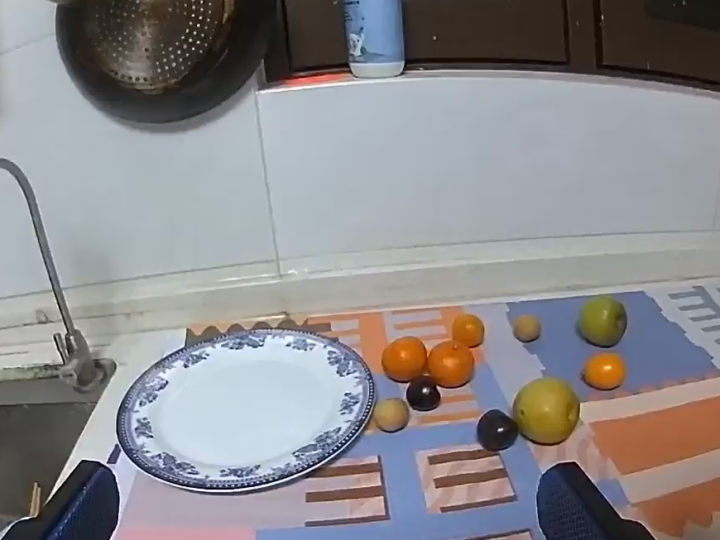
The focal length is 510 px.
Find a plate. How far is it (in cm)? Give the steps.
Location: (248, 410)
Edge pixels: (117, 430), (374, 392)
Span in pixels = sqrt((374 - 117)^2 + (430 - 392)^2) = 260 px
True span ≈ 21.4 cm
Distance from the camera = focal length * true span / span in pixels = 510 * 21.4 / 260 = 42.0 cm
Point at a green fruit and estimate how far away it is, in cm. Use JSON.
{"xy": [547, 410], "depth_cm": 32.8}
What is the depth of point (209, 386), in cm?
45.1
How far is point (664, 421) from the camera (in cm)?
34.3
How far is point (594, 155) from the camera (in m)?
0.497
